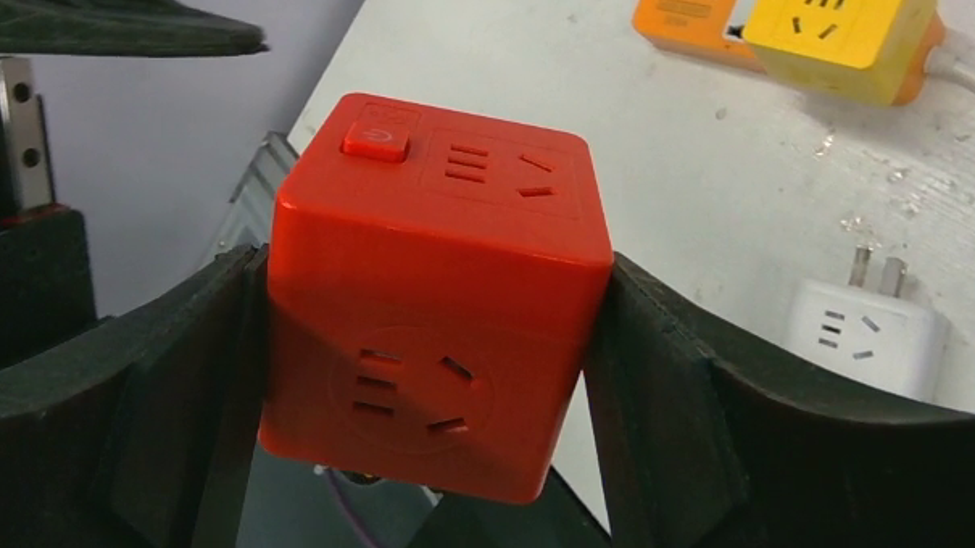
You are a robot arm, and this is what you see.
Q: Using a depth slice that isolates whichever of the red cube seen at (442, 242) and the yellow cube adapter seen at (845, 28) is nearer, would the slice exclude the yellow cube adapter seen at (845, 28)?
A. no
B. yes
A: B. yes
Q: A guess about which side of the yellow cube adapter seen at (845, 28) the red cube seen at (442, 242) is on turned out correct. Which side was guessed, right or left?
A. left
B. right
A: A. left
Q: Dragging a cursor across the photo from the right edge to the left edge, which would it pass first, the yellow cube adapter seen at (845, 28) or the red cube seen at (442, 242)?
A. the yellow cube adapter
B. the red cube
A: A. the yellow cube adapter
